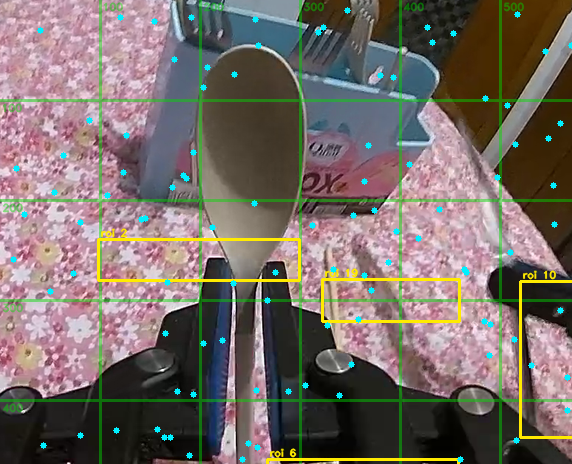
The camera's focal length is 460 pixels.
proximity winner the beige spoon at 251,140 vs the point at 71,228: beige spoon at 251,140
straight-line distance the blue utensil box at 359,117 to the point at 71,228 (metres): 0.177
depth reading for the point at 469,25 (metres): 1.365
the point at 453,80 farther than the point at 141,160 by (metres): 1.229
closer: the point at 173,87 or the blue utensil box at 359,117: point at 173,87
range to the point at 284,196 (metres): 0.114
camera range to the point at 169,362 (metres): 0.082
